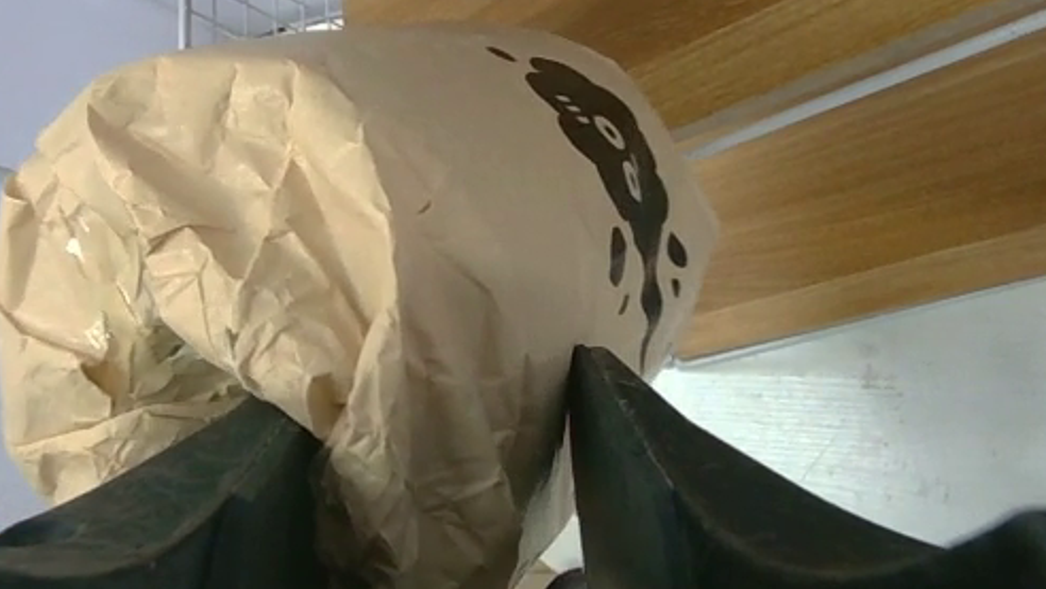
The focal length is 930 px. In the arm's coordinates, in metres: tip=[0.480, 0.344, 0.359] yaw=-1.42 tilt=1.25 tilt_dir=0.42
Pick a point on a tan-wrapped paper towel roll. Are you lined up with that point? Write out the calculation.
Tan-wrapped paper towel roll: pixel (334, 222)
Spot straight below the gripper: (457, 356)
Gap right in the image ≈ 0.016 m (measured parallel to the ground, though from here the point appears left of the landing spot)
Gap up in the image ≈ 0.009 m
Image right, in the arm's axes = (cos(yaw), sin(yaw)) = (cos(-1.42), sin(-1.42)) = (0.150, -0.989)
Image up, in the arm's axes = (-sin(yaw), cos(yaw)) = (0.989, 0.150)
Move = gap right × image right + gap up × image up = 0.016 × (0.150, -0.989) + 0.009 × (0.989, 0.150) = (0.011, -0.014) m
Goal = tip + move = (0.480, 0.344) + (0.011, -0.014) = (0.491, 0.330) m
Length of the move = √(0.011² + (-0.014)²) = 0.018 m
Lined up (within 0.02 m)? 0.018 < 0.02, so yes
